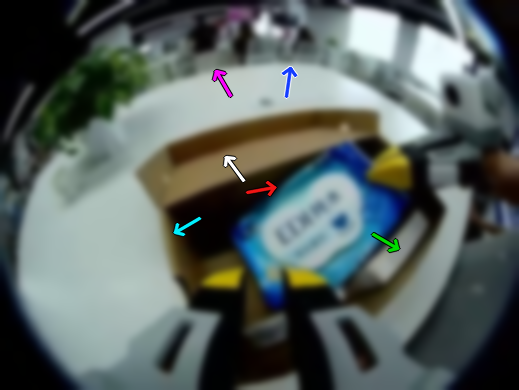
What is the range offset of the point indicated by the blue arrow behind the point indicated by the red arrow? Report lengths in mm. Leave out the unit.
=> 564
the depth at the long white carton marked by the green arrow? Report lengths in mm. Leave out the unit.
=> 130
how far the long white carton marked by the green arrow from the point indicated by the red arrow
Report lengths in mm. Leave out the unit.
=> 148
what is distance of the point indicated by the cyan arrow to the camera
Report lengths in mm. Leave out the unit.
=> 132
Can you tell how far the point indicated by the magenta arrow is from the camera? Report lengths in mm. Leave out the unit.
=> 708
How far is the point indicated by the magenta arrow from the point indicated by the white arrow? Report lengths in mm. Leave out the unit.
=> 790
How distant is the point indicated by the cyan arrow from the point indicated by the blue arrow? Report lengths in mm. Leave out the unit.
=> 955
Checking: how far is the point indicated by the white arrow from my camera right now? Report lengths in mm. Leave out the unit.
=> 220
